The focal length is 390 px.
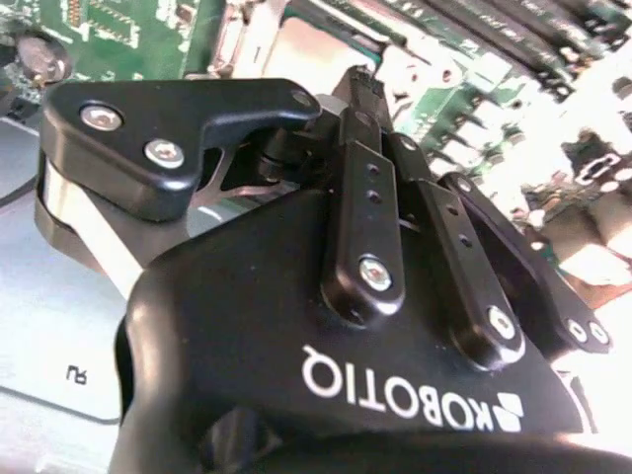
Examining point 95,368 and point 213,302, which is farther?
point 95,368

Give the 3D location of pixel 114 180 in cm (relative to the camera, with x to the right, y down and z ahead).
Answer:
(-4.2, -1.1, 8.1)

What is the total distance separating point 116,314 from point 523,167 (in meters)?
0.196

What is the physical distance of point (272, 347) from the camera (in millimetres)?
64

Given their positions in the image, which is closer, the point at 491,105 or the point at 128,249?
the point at 128,249

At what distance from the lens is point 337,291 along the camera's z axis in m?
0.074

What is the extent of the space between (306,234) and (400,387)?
37 millimetres

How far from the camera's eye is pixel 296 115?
123 millimetres

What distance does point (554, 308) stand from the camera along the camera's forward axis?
4.11 inches

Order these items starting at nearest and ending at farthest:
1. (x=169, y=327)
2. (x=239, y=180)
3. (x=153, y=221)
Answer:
(x=169, y=327), (x=153, y=221), (x=239, y=180)

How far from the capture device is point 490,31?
13.9 cm

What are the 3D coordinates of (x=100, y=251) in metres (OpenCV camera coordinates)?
(-0.048, 0.005, 0.086)

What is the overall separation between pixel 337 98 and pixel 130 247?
0.342 feet

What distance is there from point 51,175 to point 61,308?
4.43 inches

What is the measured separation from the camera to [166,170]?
8.3 centimetres

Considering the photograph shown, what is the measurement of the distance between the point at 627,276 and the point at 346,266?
0.157 meters

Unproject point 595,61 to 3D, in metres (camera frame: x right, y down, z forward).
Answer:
(0.098, -0.059, 0.134)

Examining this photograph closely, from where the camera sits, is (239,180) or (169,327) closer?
(169,327)

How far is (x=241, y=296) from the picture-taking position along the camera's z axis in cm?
7.0

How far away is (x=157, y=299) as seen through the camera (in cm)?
6.5

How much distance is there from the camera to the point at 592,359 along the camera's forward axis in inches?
3.87

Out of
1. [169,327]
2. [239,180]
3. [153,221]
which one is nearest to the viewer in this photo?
[169,327]

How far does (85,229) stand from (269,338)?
0.176ft
